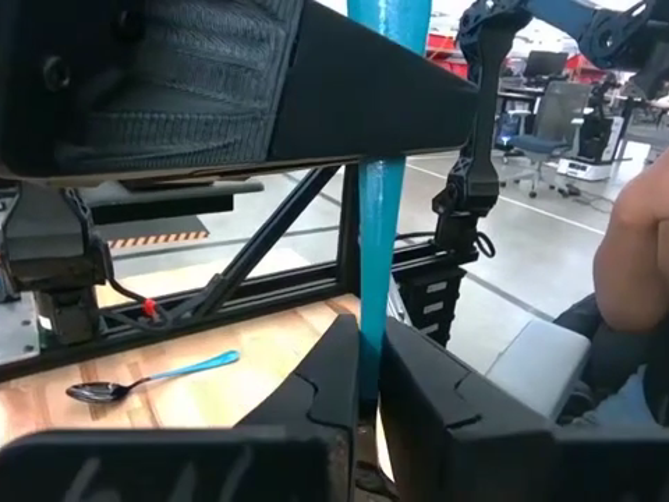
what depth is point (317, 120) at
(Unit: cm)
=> I'd estimate 8 cm.
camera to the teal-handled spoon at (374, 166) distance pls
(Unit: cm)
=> That's 9 cm.
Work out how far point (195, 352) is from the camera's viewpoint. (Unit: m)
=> It's 0.51 m away.
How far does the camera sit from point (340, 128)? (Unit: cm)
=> Roughly 8 cm.
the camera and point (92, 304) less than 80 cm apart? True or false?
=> true
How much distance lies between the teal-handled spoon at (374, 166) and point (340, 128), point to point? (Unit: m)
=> Close to 0.01 m.
